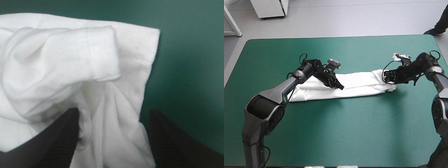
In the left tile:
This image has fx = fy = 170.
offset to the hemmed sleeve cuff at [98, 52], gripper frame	left by 0.3 in, then up by 2.0 in, then back by 0.3 in
